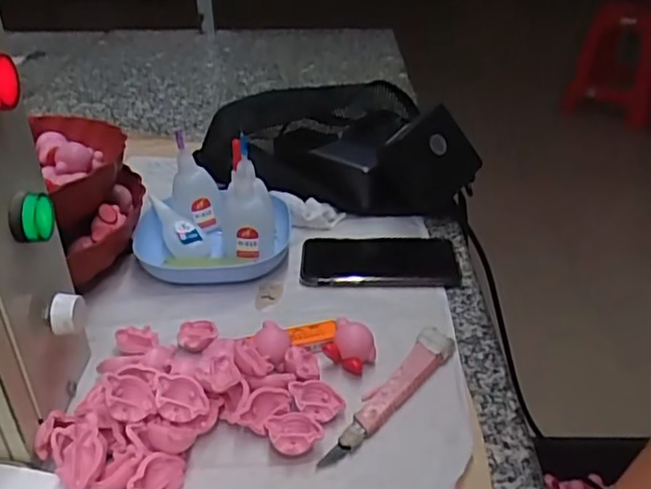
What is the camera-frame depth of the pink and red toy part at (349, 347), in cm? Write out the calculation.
Edge pixels: (328, 341), (372, 364)
True size across the view ≈ 3.6 cm
Size in the image = √((372 - 328)² + (364 - 341)²) = 50 px
Focal length ≈ 630 px
Distance from the camera = focal length × true size / size in the image = 630 × 3.6 / 50 = 45.4 cm
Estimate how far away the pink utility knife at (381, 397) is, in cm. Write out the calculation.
Edge pixels: (442, 332), (324, 467)
True size across the view ≈ 12.0 cm
Size in the image = √((442 - 324)² + (467 - 332)²) = 179 px
Distance from the camera = focal length × true size / size in the image = 630 × 12.0 / 179 = 42.2 cm
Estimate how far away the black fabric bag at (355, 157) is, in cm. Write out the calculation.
Edge pixels: (193, 153), (478, 153)
True size across the view ≈ 31.7 cm
Size in the image = 478 - 193 = 285 px
Distance from the camera = focal length × true size / size in the image = 630 × 31.7 / 285 = 70.1 cm
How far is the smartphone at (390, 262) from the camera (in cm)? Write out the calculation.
Edge pixels: (300, 261), (459, 264)
True size across the view ≈ 14.2 cm
Size in the image = √((459 - 300)² + (264 - 261)²) = 159 px
Distance from the camera = focal length × true size / size in the image = 630 × 14.2 / 159 = 56.3 cm
